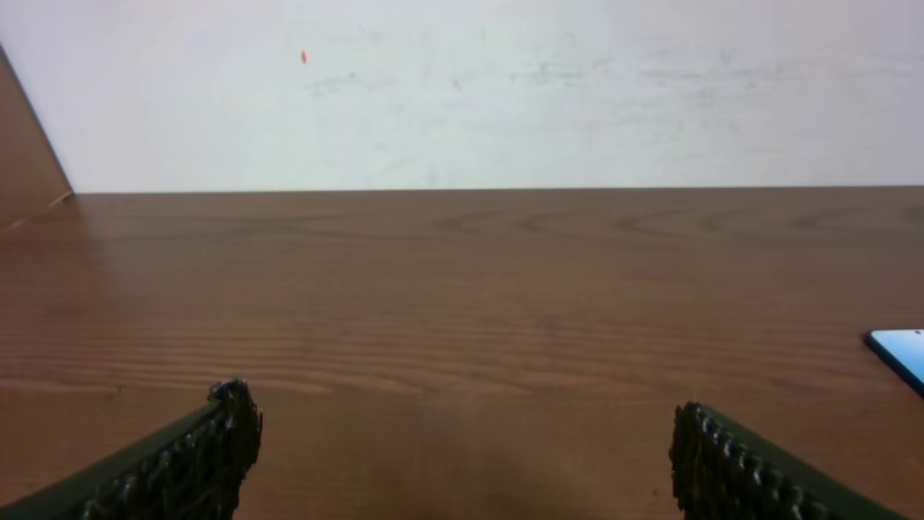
Euclidean distance to the phone from fingertips: 0.405 metres.
